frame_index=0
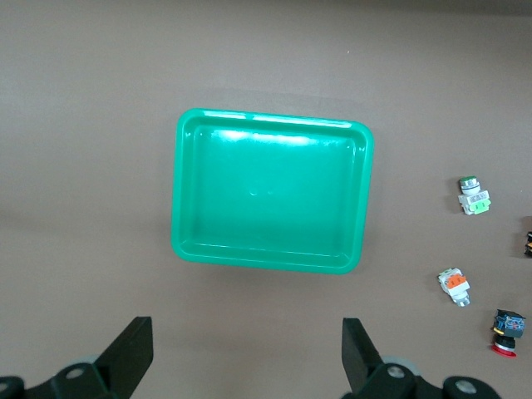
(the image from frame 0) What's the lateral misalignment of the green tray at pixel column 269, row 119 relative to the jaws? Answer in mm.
11 to the right
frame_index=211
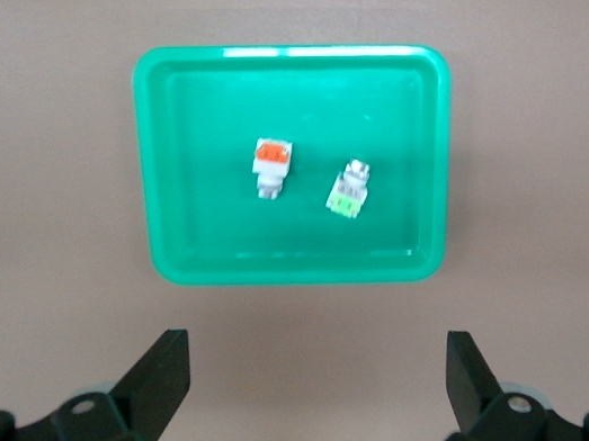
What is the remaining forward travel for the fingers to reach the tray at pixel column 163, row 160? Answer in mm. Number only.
323
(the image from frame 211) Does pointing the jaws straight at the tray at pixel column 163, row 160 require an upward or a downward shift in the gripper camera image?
up
